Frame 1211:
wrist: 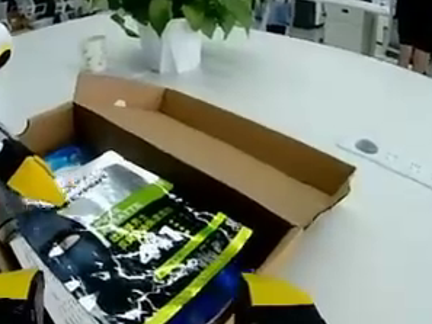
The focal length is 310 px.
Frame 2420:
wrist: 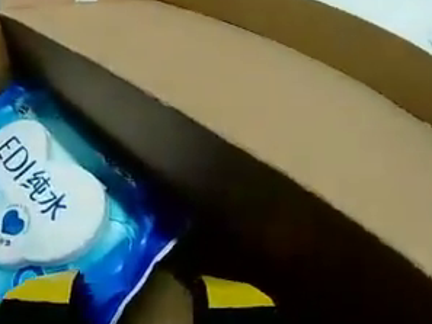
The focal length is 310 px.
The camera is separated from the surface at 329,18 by 18.1 cm.
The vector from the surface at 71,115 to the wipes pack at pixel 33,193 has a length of 5.3 cm.
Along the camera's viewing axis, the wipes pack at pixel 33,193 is 14.0 cm out.
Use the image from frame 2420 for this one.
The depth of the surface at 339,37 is 18.2 cm.
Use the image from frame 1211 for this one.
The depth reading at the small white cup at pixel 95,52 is 66.1 cm.
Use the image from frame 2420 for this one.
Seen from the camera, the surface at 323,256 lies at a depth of 7.8 cm.
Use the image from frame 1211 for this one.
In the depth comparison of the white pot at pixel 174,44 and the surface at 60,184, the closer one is the surface at 60,184.
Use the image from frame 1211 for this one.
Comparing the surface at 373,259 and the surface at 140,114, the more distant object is the surface at 140,114.
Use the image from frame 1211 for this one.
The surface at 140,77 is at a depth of 65.4 cm.
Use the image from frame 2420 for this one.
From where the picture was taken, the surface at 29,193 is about 14.0 cm away.
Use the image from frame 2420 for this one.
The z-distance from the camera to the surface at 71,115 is 16.4 cm.
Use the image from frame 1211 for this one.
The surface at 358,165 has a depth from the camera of 40.5 cm.
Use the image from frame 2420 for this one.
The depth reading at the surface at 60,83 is 14.3 cm.
